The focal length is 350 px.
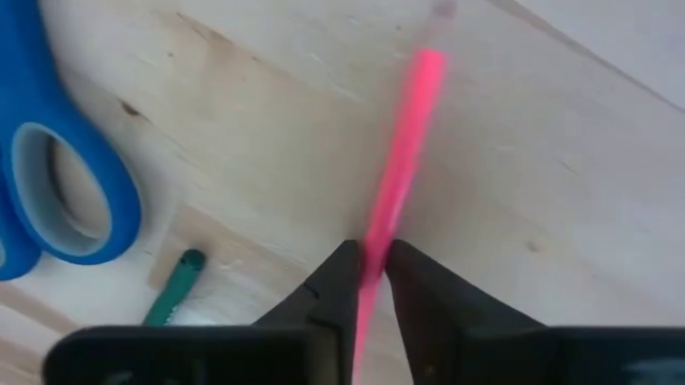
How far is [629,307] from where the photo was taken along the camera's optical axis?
102 millimetres

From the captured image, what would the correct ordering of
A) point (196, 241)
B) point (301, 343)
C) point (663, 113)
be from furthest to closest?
point (196, 241), point (663, 113), point (301, 343)

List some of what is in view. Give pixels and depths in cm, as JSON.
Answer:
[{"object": "pink pen", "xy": [395, 186], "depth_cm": 9.6}]

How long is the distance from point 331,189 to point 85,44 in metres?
0.08

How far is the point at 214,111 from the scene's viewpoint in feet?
0.31

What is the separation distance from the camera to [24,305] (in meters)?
0.12

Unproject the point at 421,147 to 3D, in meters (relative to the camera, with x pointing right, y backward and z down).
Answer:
(0.020, -0.092, -0.013)

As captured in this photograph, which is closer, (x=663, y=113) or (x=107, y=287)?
(x=663, y=113)

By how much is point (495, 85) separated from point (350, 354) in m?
0.07

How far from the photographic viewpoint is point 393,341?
114mm

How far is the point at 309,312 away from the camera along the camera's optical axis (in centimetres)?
6.3

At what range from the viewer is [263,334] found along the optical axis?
0.116 ft

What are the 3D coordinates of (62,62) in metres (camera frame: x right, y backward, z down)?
(-0.077, -0.094, -0.036)

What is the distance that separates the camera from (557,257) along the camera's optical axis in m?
0.10

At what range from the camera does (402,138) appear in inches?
3.61

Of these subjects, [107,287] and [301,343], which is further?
[107,287]

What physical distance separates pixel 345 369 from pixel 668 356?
48mm

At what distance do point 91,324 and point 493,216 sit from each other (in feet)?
0.46
